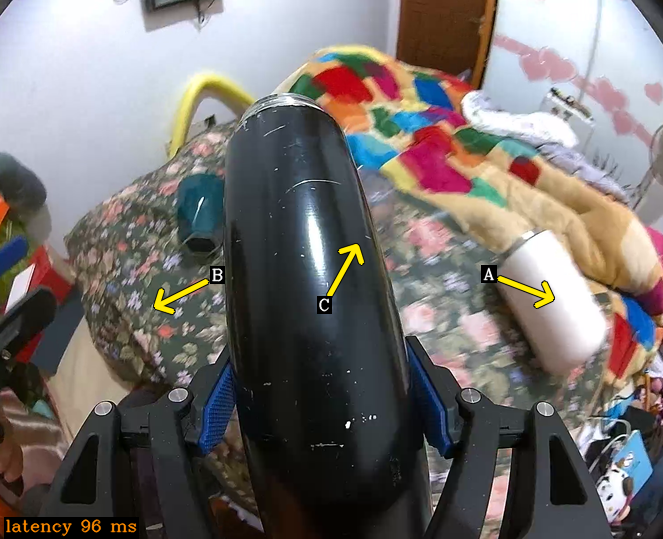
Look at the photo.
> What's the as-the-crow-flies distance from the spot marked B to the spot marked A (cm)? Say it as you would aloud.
Forty-one centimetres
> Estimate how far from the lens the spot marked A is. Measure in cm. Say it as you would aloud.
Nineteen centimetres
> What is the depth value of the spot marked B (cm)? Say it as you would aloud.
Twenty-seven centimetres
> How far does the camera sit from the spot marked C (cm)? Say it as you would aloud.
Eight centimetres
